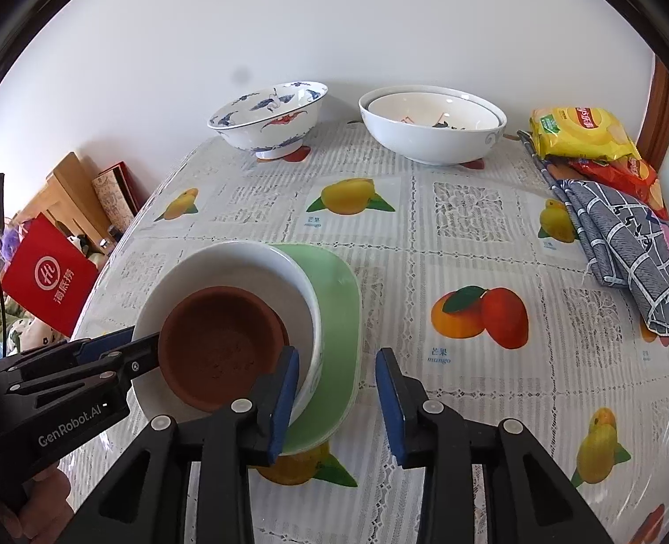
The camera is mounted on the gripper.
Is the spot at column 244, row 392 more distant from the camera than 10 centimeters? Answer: yep
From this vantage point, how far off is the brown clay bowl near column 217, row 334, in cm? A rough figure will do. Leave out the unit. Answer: 14
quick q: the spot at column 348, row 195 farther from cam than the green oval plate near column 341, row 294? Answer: yep
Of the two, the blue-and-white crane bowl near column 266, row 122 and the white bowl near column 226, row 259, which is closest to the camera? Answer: white bowl
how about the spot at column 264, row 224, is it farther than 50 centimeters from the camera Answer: nope
